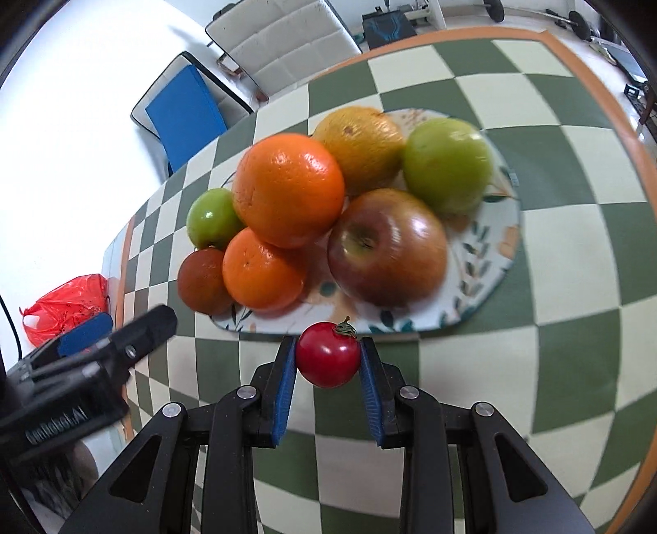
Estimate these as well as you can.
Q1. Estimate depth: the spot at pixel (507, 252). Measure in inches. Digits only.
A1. 4.9

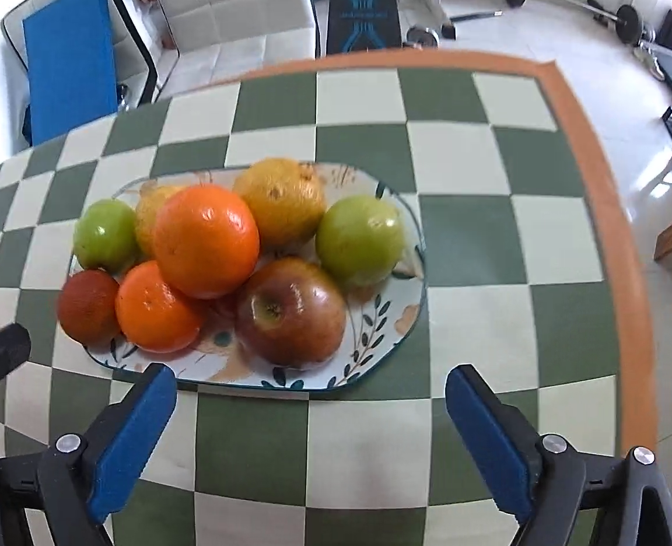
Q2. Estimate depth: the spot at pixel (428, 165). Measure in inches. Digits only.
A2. 12.3

